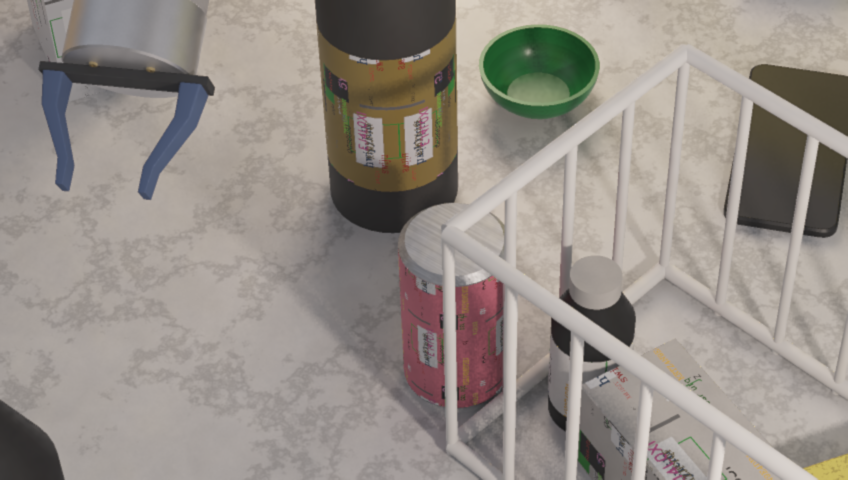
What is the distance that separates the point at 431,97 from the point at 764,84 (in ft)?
0.94

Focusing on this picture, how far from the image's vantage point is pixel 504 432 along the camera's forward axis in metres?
1.11

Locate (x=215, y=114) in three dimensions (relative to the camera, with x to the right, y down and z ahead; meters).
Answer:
(-0.149, -0.089, 1.390)

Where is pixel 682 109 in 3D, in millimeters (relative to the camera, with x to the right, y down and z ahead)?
(154, -78, 1163)

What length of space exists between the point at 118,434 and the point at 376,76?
27.1cm

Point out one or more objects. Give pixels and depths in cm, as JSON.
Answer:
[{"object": "phone", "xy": [787, 150], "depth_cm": 134.1}]

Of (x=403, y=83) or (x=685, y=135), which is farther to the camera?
(x=685, y=135)

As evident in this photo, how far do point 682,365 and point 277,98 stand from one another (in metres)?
0.41

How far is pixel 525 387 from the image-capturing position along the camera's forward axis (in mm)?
1203

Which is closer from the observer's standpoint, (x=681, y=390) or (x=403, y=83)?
(x=681, y=390)

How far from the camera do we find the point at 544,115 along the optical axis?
53.28 inches

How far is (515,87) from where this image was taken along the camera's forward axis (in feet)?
4.58

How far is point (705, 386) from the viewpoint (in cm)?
112.0

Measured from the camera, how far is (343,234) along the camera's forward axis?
4.290ft

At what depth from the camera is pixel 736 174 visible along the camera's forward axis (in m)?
1.16

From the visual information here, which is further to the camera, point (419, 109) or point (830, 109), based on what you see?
point (830, 109)

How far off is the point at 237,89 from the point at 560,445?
0.39 metres

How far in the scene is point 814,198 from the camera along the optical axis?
130.9cm
